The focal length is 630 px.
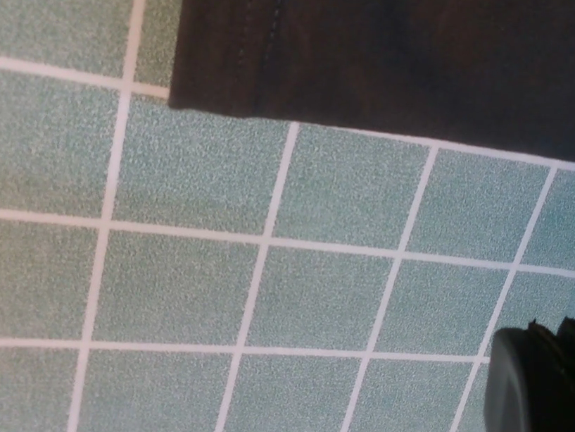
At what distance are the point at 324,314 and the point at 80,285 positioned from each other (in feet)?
0.258

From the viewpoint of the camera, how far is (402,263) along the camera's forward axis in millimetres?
215

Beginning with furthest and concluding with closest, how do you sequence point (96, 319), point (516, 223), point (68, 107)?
1. point (516, 223)
2. point (96, 319)
3. point (68, 107)

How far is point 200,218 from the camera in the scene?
0.615 feet

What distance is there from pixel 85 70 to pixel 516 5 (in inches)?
4.85

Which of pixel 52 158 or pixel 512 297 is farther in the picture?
pixel 512 297

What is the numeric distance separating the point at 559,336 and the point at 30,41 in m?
0.135

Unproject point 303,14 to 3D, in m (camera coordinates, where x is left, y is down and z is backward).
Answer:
(-0.004, -0.053, -0.169)

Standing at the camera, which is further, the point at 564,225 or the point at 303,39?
the point at 564,225

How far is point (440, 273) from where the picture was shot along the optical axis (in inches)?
8.70

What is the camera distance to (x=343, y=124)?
0.187 m

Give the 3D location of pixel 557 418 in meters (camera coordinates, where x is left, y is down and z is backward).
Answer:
(-0.035, 0.026, -0.081)

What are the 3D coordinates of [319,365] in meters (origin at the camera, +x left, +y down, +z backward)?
(-0.011, 0.052, -0.222)

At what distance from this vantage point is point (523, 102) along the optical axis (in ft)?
0.653

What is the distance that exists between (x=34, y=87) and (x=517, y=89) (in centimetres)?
13.9

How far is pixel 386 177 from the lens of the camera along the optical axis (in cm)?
20.0

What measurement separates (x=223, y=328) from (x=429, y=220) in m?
0.077

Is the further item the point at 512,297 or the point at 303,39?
the point at 512,297

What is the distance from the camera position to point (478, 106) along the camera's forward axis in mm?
196

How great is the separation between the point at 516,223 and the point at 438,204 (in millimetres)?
33

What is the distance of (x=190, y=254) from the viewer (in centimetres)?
19.1

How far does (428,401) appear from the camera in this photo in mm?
242

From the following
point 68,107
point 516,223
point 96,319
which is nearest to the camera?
point 68,107
